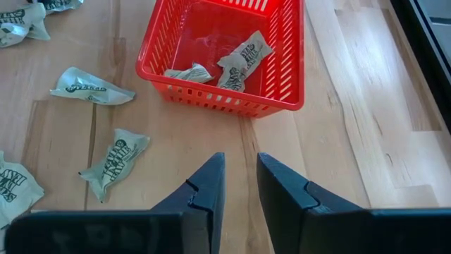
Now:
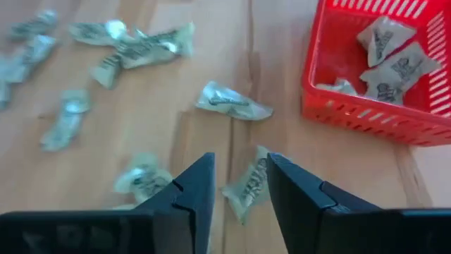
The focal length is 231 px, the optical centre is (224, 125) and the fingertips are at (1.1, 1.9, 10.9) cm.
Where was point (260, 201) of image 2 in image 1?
[119, 179]
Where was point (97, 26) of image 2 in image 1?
out of view
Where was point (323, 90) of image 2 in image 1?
[166, 77]
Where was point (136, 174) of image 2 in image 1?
out of view
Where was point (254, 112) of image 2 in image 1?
[109, 97]
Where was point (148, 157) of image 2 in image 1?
out of view
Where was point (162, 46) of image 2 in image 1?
[4, 27]
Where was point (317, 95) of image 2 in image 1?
[161, 82]
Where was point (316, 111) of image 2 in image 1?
[168, 94]
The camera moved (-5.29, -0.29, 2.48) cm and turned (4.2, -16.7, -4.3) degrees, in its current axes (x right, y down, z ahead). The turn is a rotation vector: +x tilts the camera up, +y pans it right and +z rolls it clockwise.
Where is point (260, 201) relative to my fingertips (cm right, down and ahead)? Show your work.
In image 1: (119, 179)
Lens distortion: small
Corrected for the turn = (119, 179) rotated by (-4.2, 16.7, 4.3) degrees = (187, 187)
Disparity in x = 187 - 260 = -73 px
Pixels from centre = 187 - 224 = -37 px
Depth = (focal length × move right - pixels from centre × move ahead) / disparity = (231 × (-5.29) - (-37) × 2.48) / (-73) = (-1221.99 - (-91.76)) / (-73) = -1130.23 / (-73) = 15.5 cm
Right of the camera = (x - centre x) × depth / focal length = (260 - 224) × 15.5 / 231 = 2.4 cm
Down from the camera = (y - centre y) × depth / focal length = (201 - 125) × 15.5 / 231 = 5.1 cm
Offset = (right, down, depth) - fingertips = (2.4, 5.1, 15.5) - (1.1, 1.9, 10.9) = (1.3, 3.2, 4.6) cm
Would closing now pinch that exact spot? no
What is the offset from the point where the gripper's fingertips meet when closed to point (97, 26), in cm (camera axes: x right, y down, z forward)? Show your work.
In image 1: out of view, so can't triangulate
Estimated depth ≈ 21.6 cm
Right of the camera ≈ -12.0 cm
Down from the camera ≈ -9.4 cm
Offset = (right, down, depth) - fingertips = (-12.0, -9.4, 21.6) - (1.1, 1.9, 10.9) = (-13.1, -11.3, 10.7) cm
Would closing now pinch that exact spot? no
